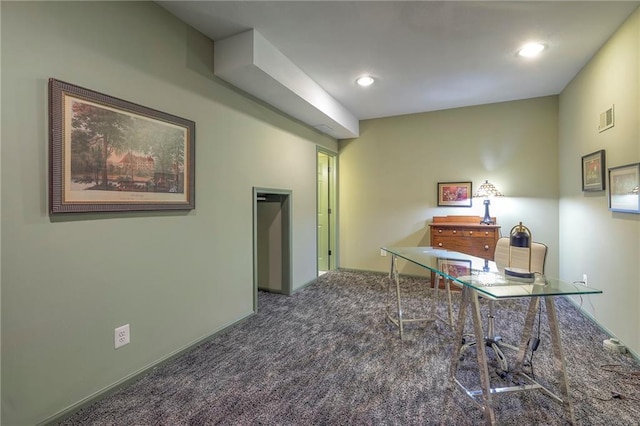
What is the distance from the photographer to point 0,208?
4.42ft

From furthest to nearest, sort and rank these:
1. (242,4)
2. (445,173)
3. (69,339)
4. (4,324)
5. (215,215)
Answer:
(445,173)
(215,215)
(242,4)
(69,339)
(4,324)

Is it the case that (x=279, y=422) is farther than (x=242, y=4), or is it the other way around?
(x=242, y=4)

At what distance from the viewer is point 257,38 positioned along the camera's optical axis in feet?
7.84

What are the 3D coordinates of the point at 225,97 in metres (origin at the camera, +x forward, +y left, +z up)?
(2.69, 0.90, 1.10)

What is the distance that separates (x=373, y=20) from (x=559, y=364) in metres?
2.63

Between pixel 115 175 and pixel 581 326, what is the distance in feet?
13.6

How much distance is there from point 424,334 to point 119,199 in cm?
266

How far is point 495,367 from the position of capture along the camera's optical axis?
207 cm

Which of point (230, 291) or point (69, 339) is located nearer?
point (69, 339)

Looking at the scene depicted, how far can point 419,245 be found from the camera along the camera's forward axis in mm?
4551

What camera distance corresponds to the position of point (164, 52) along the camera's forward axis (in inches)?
83.5

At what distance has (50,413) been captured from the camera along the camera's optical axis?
5.04ft

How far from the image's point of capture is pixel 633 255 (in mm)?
2170

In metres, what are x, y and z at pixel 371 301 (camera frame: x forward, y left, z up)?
(3.49, -0.64, -1.09)

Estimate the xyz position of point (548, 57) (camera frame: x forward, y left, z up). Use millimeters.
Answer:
(2814, -2276, 1549)

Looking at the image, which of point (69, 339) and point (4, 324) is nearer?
point (4, 324)

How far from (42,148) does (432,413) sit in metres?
2.58

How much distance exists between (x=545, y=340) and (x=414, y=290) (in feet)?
5.34

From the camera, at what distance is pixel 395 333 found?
8.59ft

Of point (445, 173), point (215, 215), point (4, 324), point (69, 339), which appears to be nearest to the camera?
point (4, 324)

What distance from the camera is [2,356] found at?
4.44 ft

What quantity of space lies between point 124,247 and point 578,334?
382 cm
